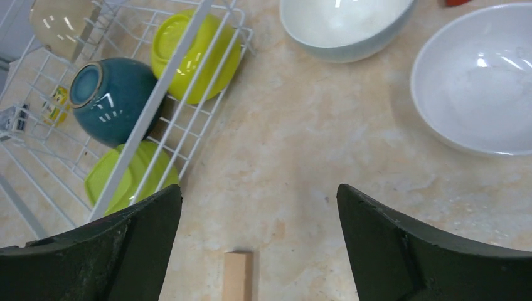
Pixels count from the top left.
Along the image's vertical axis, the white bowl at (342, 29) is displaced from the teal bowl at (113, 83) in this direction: up.
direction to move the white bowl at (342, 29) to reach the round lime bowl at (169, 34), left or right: left
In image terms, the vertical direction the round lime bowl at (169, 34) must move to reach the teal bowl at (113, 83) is down.
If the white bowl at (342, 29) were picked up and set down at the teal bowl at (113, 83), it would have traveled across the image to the left.
